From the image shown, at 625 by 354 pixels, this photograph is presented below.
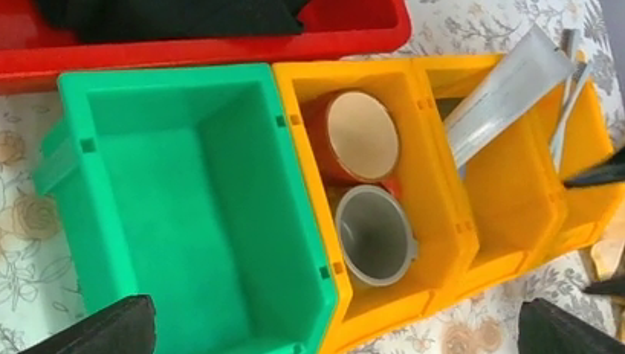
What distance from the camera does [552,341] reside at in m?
0.122

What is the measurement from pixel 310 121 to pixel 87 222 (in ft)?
0.527

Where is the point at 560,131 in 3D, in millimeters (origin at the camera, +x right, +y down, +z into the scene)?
(226, -41, 590)

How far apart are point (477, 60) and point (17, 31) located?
316 mm

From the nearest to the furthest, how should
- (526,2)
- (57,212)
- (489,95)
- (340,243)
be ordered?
(57,212) → (340,243) → (489,95) → (526,2)

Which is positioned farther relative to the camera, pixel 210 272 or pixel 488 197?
pixel 488 197

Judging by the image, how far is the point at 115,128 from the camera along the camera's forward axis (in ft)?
1.260

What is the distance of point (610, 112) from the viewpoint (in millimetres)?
774

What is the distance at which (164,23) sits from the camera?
359 millimetres

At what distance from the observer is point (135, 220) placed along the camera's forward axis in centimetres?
38.9

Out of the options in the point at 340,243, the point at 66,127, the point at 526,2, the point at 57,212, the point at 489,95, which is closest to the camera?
the point at 66,127

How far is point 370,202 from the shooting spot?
1.436 feet

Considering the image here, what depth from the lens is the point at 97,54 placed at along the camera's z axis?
1.059 feet

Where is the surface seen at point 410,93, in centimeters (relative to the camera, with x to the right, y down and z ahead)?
(6.7, -5.6, 45.1)

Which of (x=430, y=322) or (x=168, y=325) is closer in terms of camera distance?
(x=168, y=325)

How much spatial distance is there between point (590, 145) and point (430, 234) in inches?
9.46

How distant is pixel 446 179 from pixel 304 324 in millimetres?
146

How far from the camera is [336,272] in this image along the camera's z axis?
36.9 centimetres

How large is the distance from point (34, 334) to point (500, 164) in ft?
1.219

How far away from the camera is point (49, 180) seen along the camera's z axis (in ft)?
1.126

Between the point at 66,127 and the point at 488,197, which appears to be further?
the point at 488,197

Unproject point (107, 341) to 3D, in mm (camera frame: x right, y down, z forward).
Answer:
(-37, 30, 120)

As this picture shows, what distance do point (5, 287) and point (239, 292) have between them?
135 millimetres
